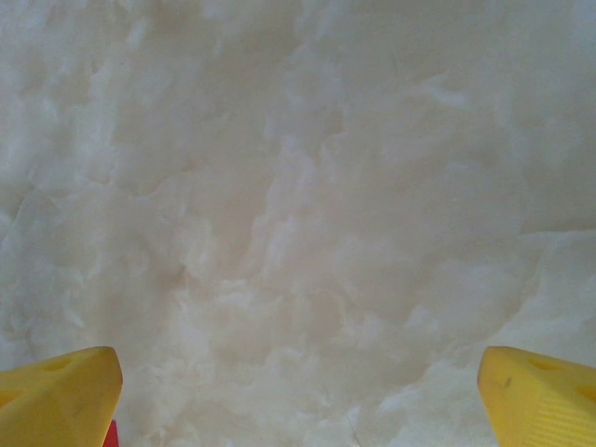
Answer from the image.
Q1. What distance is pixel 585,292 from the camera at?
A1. It's about 4.7 in away.

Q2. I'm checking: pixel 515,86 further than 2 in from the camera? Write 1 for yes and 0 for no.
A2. 1

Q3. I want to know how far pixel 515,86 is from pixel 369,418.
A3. Around 5.4 in, point to point.

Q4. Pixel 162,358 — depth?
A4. Depth: 7.6 in.

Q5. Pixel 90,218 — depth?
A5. Looks like 8.3 in.

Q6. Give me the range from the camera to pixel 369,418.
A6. It's about 5.9 in away.

